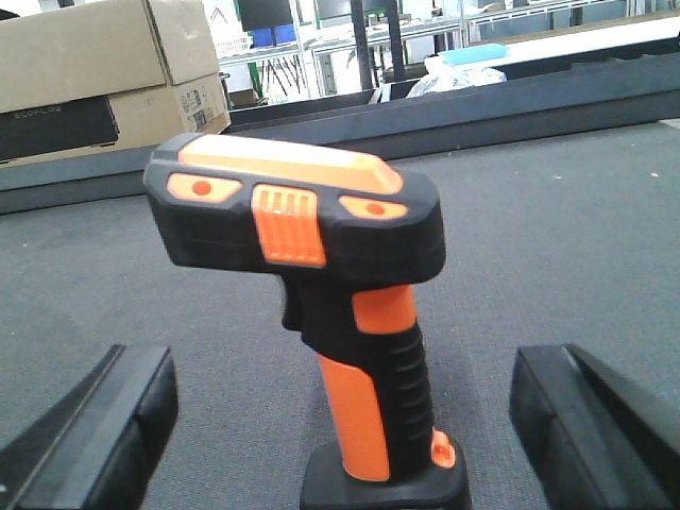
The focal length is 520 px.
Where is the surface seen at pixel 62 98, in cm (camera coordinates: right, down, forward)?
(-44.6, -22.6, 85.5)

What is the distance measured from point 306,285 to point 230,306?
0.292m

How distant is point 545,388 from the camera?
94 millimetres

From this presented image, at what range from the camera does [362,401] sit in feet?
0.726

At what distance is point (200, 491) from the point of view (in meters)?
0.293

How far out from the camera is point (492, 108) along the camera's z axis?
752 mm

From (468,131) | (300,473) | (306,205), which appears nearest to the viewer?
(306,205)

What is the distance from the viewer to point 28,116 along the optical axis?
87.7 cm

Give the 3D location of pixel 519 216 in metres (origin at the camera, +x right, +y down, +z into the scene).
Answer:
(0.181, -0.023, 0.538)

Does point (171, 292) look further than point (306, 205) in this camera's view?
Yes

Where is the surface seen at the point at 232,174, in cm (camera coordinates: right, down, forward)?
(-3.8, -2.3, 18.6)

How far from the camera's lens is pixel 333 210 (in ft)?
0.581

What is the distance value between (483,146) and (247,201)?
653 mm

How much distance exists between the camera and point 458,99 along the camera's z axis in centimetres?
75.4

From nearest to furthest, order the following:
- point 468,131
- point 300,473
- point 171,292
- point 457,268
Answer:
1. point 300,473
2. point 457,268
3. point 171,292
4. point 468,131

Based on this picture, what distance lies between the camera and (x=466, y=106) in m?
0.756

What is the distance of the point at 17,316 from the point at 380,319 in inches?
19.06

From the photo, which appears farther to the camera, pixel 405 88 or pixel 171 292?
pixel 405 88

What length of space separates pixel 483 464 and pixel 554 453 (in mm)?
205

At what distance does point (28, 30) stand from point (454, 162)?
2.211 ft

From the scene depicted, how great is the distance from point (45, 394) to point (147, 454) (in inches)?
14.81

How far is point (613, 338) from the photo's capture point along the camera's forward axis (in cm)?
34.2

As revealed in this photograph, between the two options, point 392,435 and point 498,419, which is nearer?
point 392,435
